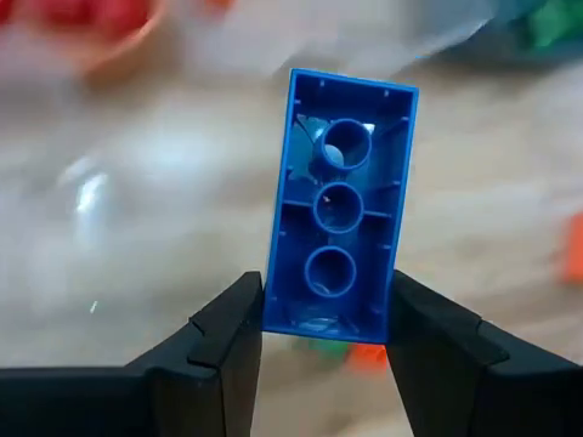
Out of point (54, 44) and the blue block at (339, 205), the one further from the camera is point (54, 44).
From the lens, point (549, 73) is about 0.380 m away.
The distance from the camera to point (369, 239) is 0.101 m.
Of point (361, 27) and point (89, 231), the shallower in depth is point (89, 231).
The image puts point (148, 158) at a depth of 0.256 m.
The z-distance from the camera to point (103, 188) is 0.246 m.
